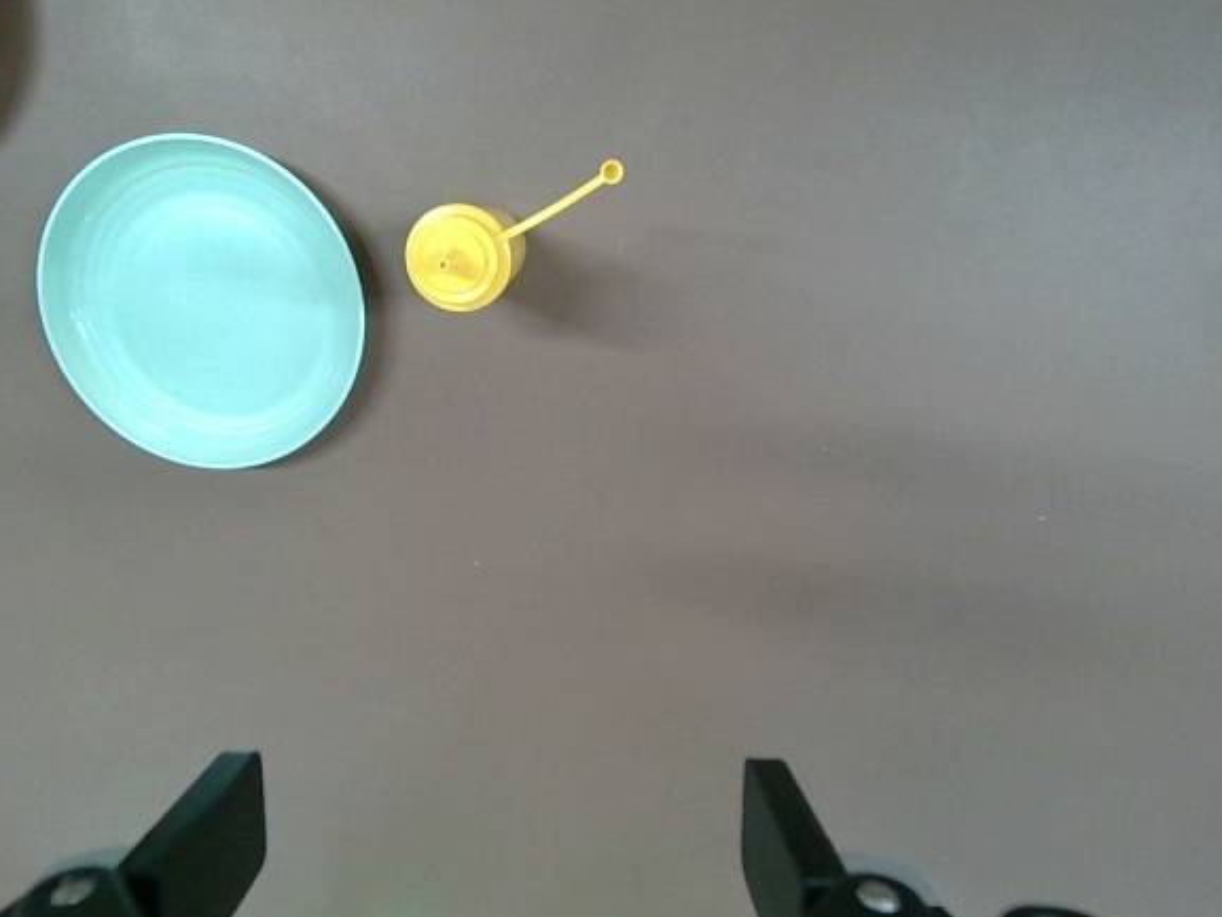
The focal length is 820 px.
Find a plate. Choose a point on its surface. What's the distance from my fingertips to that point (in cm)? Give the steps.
Where the fingertips would meet: pixel (510, 776), depth ≈ 16.4 cm
Plate: pixel (200, 289), depth ≈ 50.7 cm
Forward = object depth - fingertip depth = 50.7 - 16.4 = 34.3 cm
Right of the fingertips ≈ -21.6 cm
Down from the fingertips ≈ -17.7 cm
Distance = sqrt(forward^2 + right^2 + down^2) = sqrt(34.3^2 + (-21.6)^2 + (-17.7)^2) = 44.2 cm
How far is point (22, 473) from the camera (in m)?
0.554
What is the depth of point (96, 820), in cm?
63.8
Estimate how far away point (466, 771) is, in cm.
61.7
